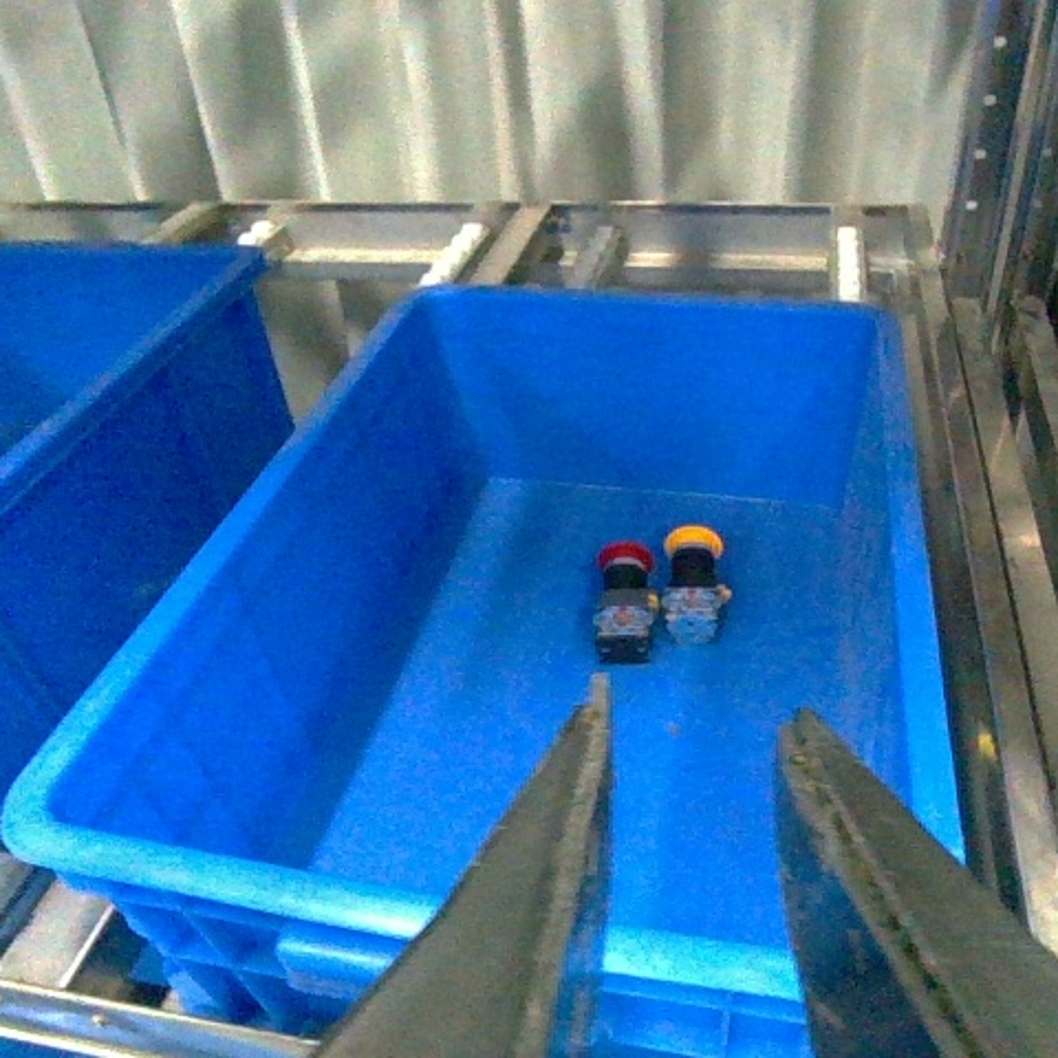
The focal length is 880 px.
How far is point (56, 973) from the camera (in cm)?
41.1
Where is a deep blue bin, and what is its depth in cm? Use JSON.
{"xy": [281, 776], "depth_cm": 46.0}
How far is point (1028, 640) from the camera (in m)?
0.556
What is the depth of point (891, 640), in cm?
37.3
